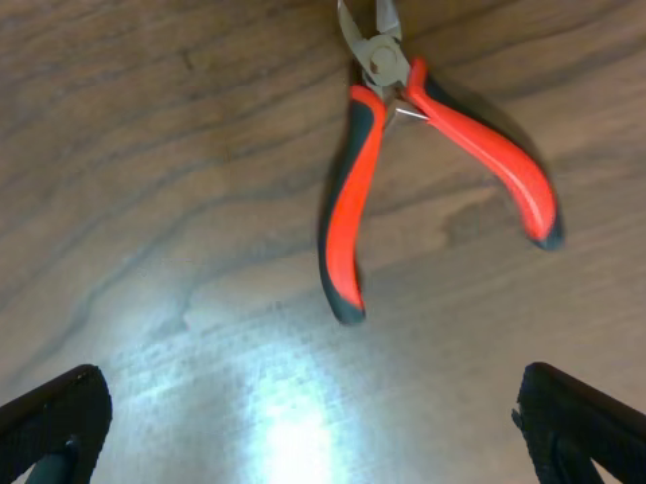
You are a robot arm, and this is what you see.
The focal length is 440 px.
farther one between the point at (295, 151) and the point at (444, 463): The point at (444, 463).
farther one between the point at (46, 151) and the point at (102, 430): The point at (46, 151).
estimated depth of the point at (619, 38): 15 centimetres.
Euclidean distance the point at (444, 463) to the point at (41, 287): 18 centimetres.
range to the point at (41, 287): 15 centimetres.
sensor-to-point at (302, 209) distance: 15 centimetres.
